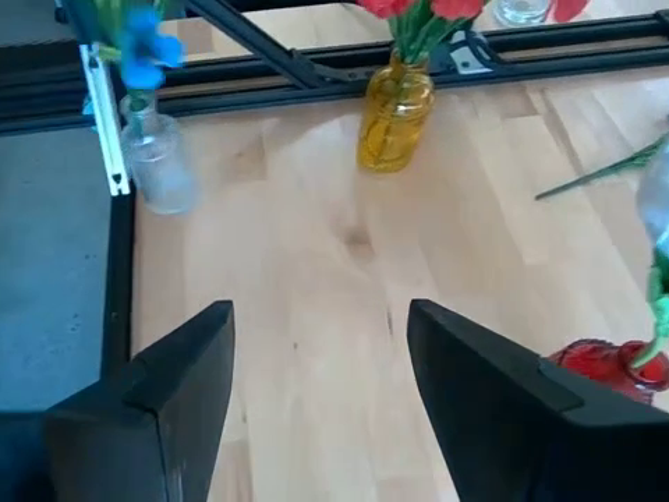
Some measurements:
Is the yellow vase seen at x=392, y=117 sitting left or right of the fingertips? right
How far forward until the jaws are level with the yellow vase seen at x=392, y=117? 35.8 centimeters
